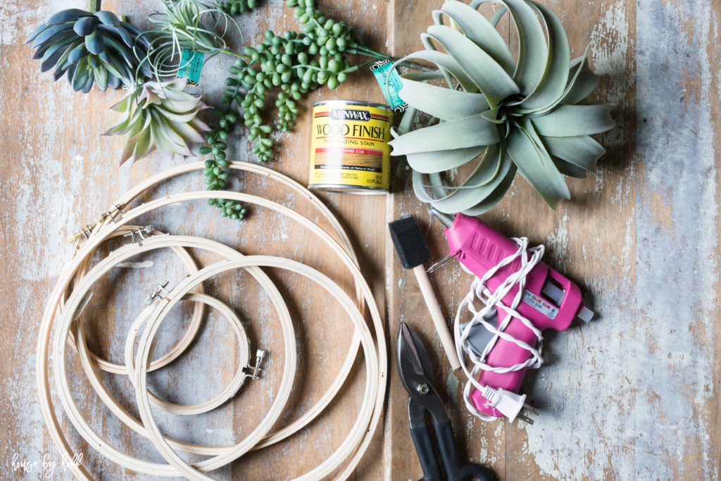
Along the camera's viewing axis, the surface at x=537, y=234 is 0.507 metres out.
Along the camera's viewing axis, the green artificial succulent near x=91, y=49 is 0.465 metres out.
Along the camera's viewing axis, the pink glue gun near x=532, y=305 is 0.471 metres out.
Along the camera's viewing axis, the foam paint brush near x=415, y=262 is 0.499 metres out.
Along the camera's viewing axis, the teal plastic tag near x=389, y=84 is 0.495 metres out.
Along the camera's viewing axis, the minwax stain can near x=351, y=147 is 0.471 metres out.
